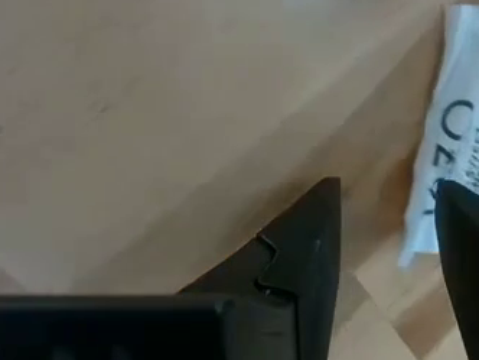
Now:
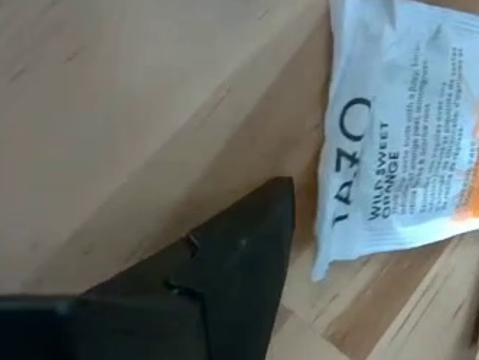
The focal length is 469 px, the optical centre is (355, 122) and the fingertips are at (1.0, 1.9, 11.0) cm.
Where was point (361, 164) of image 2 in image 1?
[455, 162]
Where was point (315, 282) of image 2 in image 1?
[399, 268]
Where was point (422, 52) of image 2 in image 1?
out of view
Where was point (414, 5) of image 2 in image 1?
out of view
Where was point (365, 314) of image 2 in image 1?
[433, 312]
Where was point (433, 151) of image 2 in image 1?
out of view
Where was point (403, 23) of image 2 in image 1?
out of view
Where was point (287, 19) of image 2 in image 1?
[407, 20]
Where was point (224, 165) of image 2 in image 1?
[328, 150]
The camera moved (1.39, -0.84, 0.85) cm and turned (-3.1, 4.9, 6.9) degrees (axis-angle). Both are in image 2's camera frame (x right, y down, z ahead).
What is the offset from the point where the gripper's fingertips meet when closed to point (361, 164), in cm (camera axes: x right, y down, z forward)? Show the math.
Same point in image 1: (455, 162)
Lens distortion: small
With the camera's turn undone = (455, 162) rotated by (3.1, -4.9, -6.9) degrees = (416, 126)
Disparity in x = 416 − 361 = 55 px
Pixels from centre = 416 − 355 = 61 px
Depth = (focal length × move right − pixels from centre × move ahead) ÷ disparity = (469 × 1.39 − 61 × 0.85) ÷ 55 = (651.91 − 51.85) ÷ 55 = 600.06 ÷ 55 = 10.9 cm
Right of the camera = (x − centre x) × depth ÷ focal length = (361 − 355) × 10.9 ÷ 469 = 0.1 cm
Down from the camera = (y − centre y) × depth ÷ focal length = (164 − 122) × 10.9 ÷ 469 = 1.0 cm
From the fingertips = (right, down, depth) − fingertips = (0.1, 1.0, 10.9) − (1.0, 1.9, 11.0) = (-0.9, -0.9, -0.1) cm
Would closing now pinch that exact spot? yes
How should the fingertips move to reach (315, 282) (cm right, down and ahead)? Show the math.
Same point in image 1: (399, 268)
Lens distortion: small
With the camera's turn undone = (399, 268) rotated by (3.1, -4.9, -6.9) degrees = (374, 236)
Disparity in x = 374 − 315 = 59 px
Pixels from centre = 374 − 355 = 19 px
Depth = (focal length × move right − pixels from centre × move ahead) ÷ disparity = (469 × 1.39 − 19 × 0.85) ÷ 59 = (651.91 − 16.15) ÷ 59 = 635.76 ÷ 59 = 10.8 cm
Right of the camera = (x − centre x) × depth ÷ focal length = (315 − 355) × 10.8 ÷ 469 = -0.9 cm
Down from the camera = (y − centre y) × depth ÷ focal length = (282 − 122) × 10.8 ÷ 469 = 3.7 cm
From the fingertips = (right, down, depth) − fingertips = (-0.9, 3.7, 10.8) − (1.0, 1.9, 11.0) = (-1.9, 1.8, -0.2) cm
Would closing now pinch that exact spot? maybe
